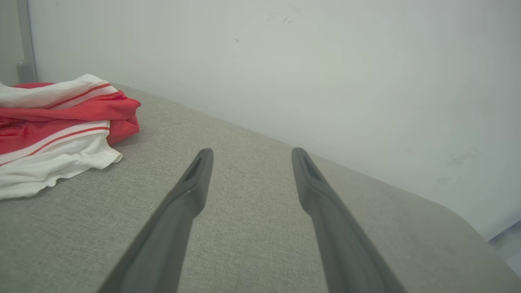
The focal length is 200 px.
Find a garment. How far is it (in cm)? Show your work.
Location: (66, 118)
Opposite edges: (62, 82), (72, 175)
Apparent size = sqrt((72 - 62)^2 + (175 - 82)^2) = 94 px
Actual size ≈ 10.9 cm
Depth = focal length * actual size / apparent size = 200 * 10.9 / 94 = 23.2 cm
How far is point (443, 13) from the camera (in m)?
0.477
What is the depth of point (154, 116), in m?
0.378
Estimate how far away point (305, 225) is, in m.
0.284
